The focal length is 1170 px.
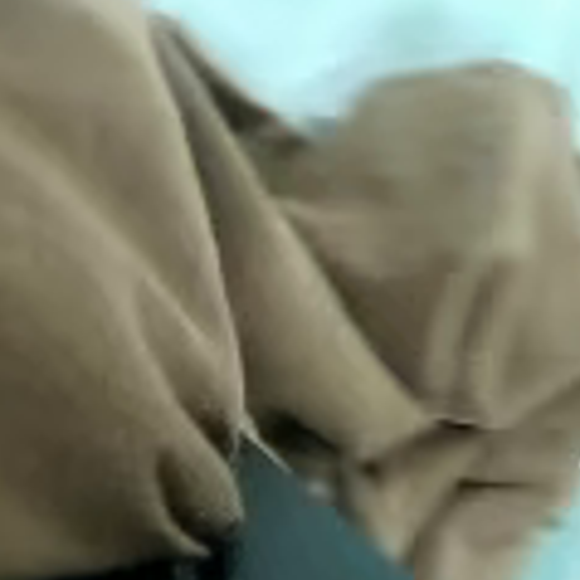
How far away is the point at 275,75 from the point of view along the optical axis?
30.7cm

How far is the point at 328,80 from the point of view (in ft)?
1.078

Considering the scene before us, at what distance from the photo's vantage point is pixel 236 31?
29.1 centimetres

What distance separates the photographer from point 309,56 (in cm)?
31.9

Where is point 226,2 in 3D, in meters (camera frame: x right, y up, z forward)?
(-0.015, 0.070, 0.286)

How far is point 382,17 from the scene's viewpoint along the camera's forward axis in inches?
13.72

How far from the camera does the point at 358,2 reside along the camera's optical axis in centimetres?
33.6

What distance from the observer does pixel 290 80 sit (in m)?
0.313

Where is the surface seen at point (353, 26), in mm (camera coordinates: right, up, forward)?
(18, 75, 336)

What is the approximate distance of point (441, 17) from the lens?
37.8 cm

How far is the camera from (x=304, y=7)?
31.5cm
